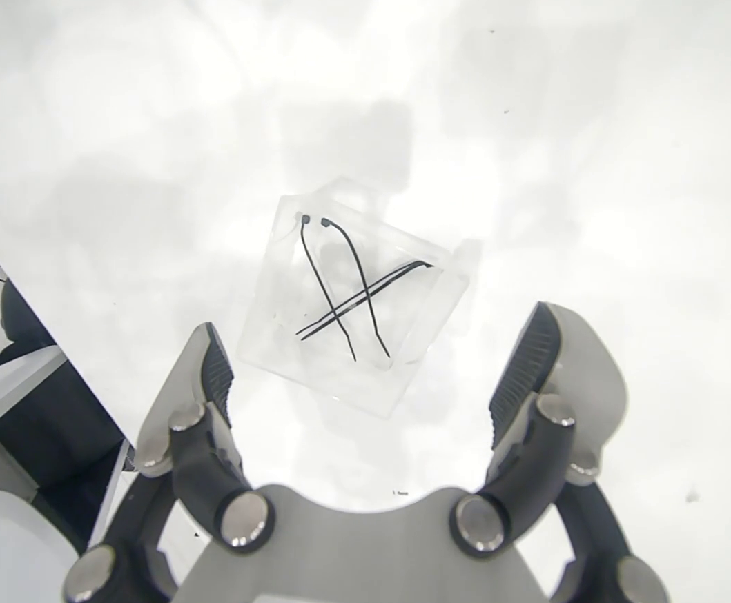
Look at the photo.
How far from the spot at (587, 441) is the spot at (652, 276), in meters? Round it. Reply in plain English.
As the crow flies, the spot at (652, 276) to the spot at (587, 441) is 0.15 m.
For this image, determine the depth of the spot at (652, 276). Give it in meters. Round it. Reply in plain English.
The z-distance from the camera to the spot at (652, 276) is 0.17 m.
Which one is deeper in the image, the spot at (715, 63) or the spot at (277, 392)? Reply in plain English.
Measured from the camera, the farther of the spot at (277, 392) and the spot at (715, 63) is the spot at (277, 392).
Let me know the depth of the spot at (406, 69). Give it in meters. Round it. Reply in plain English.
From the viewpoint of this photo, the spot at (406, 69) is 0.15 m away.
